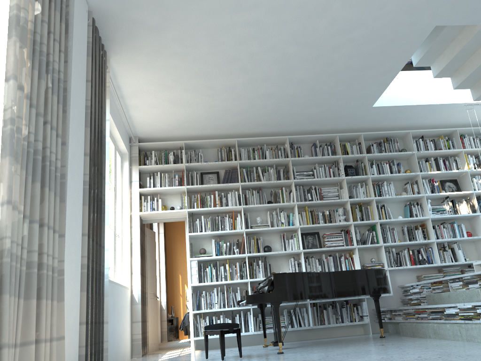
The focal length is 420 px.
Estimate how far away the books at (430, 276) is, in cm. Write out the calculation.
Endpoints: (417, 277), (443, 275)
Real size: about 41.4 cm
Apparent size = sqrt((443 - 417)^2 + (277 - 275)^2) = 26 px
Distance = focal length * real size / apparent size = 420 * 41.4 / 26 = 668.8 cm
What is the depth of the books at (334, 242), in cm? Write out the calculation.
Endpoints: (323, 242), (343, 242)
Real size: about 31.2 cm
Apparent size = 343 - 323 = 20 px
Distance = focal length * real size / apparent size = 420 * 31.2 / 20 = 655.2 cm
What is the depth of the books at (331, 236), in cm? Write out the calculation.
Endpoints: (322, 236), (342, 235)
Real size: about 31.3 cm
Apparent size = sqrt((342 - 322)^2 + (236 - 235)^2) = 20 px
Distance = focal length * real size / apparent size = 420 * 31.3 / 20 = 657.3 cm
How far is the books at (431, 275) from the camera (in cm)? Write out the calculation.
Endpoints: (416, 275), (443, 275)
Real size: about 42.8 cm
Apparent size = 443 - 416 = 27 px
Distance = focal length * real size / apparent size = 420 * 42.8 / 27 = 665.8 cm
